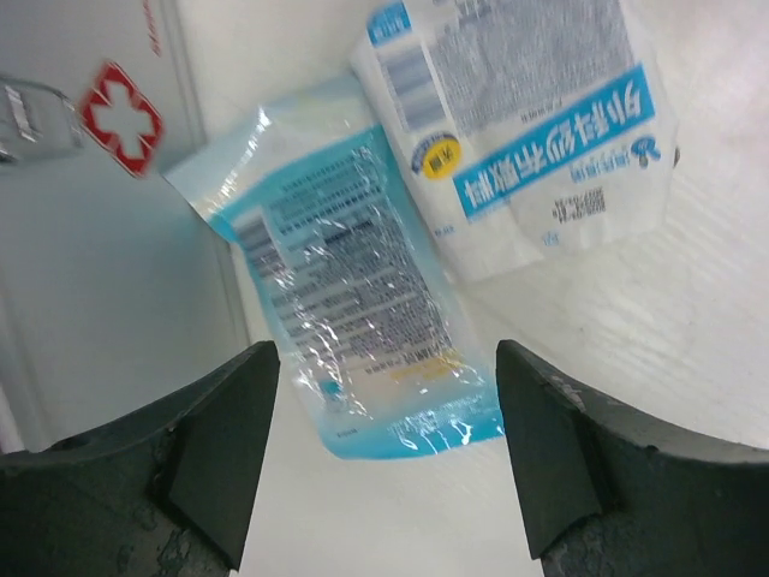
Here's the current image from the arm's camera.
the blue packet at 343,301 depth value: 21.7 cm
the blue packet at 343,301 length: 18.1 cm
